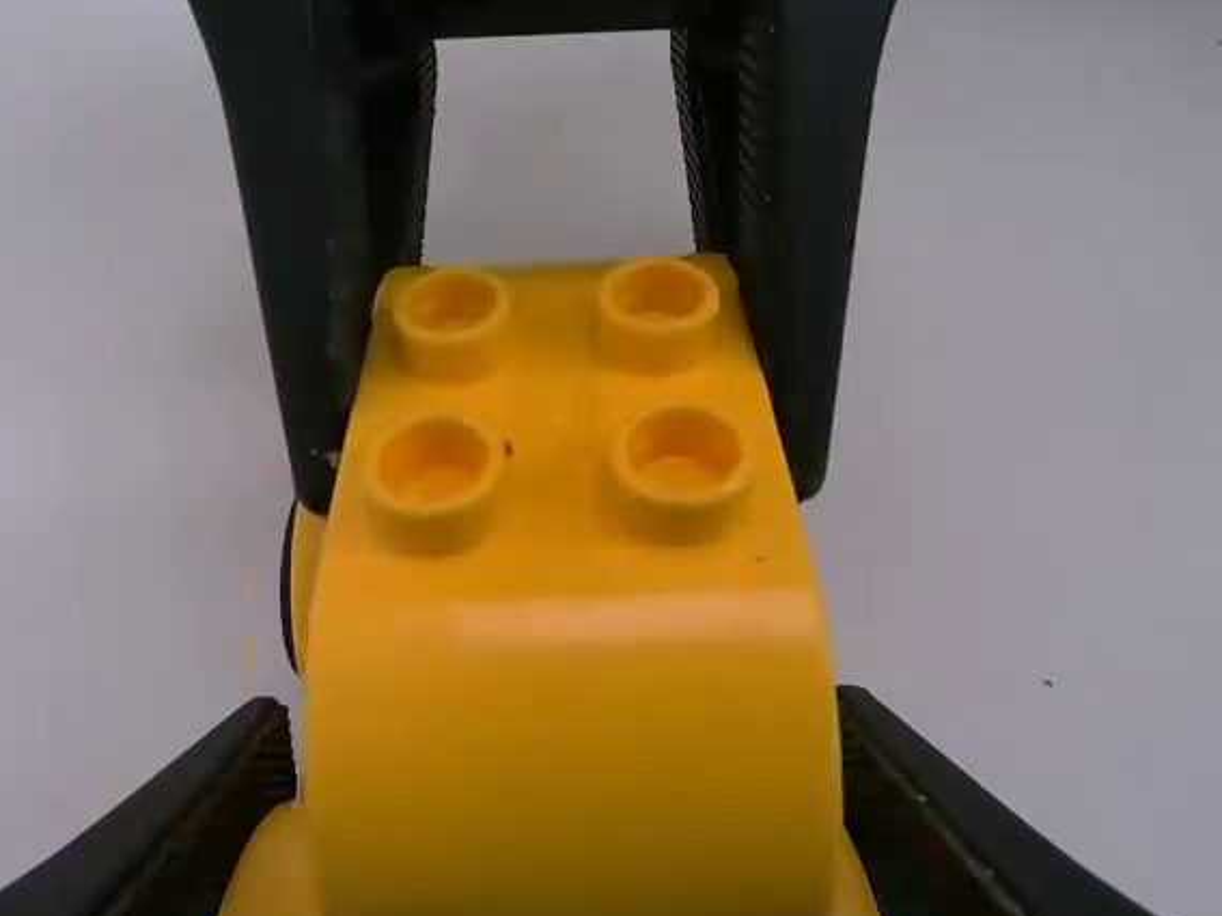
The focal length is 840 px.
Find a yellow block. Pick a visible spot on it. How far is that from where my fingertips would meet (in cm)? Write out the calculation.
Where the fingertips would meet: at (555, 742), depth ≈ 9.5 cm
Yellow block: at (572, 736), depth ≈ 5.2 cm
Forward = object depth − fingertip depth = 5.2 − 9.5 = -4.3 cm
Right of the fingertips ≈ 0.1 cm
Down from the fingertips ≈ -1.6 cm
Straight-line distance = √(forward² + right² + down²) = √((-4.3)² + 0.1² + (-1.6)²) = 4.6 cm
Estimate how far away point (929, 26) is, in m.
0.251
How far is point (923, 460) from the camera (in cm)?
14.2
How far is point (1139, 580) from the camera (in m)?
0.126
